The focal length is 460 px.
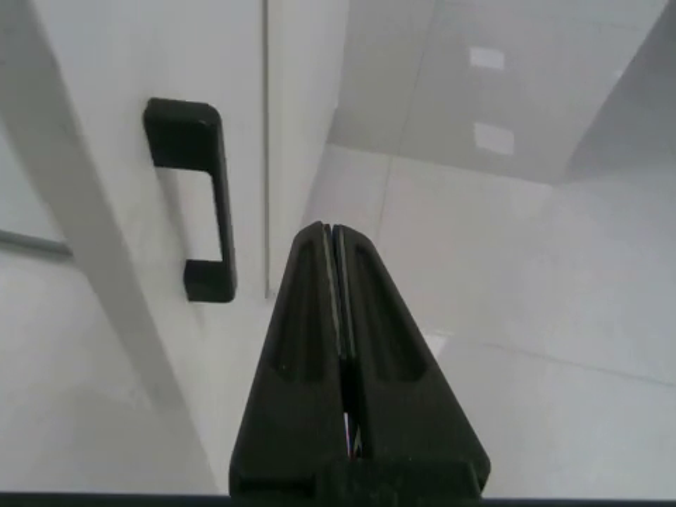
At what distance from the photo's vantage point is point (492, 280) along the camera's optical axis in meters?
1.000

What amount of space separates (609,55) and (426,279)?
1.943 feet

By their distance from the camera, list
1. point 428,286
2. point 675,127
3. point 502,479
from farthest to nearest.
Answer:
point 675,127 → point 428,286 → point 502,479

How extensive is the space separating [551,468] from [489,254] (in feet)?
1.474

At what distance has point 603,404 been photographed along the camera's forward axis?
843 millimetres

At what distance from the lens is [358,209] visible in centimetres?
110.0

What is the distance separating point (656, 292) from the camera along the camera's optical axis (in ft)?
3.363

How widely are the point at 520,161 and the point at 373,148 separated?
37.4 centimetres

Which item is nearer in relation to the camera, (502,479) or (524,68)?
(502,479)

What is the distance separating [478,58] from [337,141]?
404 millimetres

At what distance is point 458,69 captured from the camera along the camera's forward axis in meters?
1.050

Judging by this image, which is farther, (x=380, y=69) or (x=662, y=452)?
(x=380, y=69)

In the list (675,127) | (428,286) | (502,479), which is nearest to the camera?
(502,479)

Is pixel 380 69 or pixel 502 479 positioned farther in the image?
pixel 380 69

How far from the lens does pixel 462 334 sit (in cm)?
90.7

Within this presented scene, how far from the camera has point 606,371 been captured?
889 millimetres

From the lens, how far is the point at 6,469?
2.130 feet

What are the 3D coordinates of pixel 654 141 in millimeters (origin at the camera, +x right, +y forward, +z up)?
(905, 1389, 323)

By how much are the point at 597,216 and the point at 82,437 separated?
1200mm

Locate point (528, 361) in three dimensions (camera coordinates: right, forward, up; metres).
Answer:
(0.353, 0.884, -0.201)

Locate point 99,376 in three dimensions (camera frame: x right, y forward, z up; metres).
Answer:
(-0.416, 0.760, -0.215)

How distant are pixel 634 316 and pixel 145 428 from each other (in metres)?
0.961

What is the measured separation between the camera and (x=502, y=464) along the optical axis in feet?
2.477
